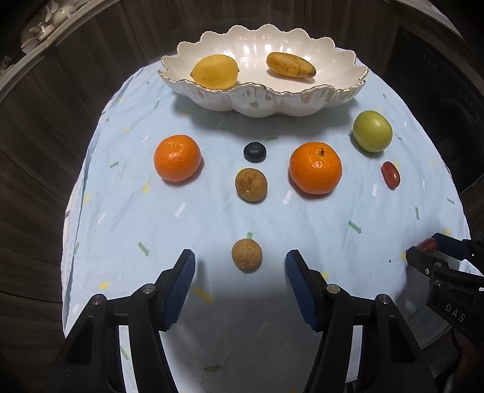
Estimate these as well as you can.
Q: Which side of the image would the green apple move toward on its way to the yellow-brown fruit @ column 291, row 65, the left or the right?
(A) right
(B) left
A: B
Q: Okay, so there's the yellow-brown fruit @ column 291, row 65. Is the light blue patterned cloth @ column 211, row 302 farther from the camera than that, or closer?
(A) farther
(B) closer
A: B
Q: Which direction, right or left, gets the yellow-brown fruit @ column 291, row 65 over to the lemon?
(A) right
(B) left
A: B
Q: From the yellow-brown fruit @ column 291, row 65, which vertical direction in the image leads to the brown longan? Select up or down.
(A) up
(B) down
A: B
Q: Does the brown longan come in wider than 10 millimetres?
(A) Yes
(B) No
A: A
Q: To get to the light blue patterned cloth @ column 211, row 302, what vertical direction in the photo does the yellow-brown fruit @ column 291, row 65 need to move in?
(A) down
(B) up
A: A
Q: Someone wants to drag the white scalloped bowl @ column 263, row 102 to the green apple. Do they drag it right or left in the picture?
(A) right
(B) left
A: A
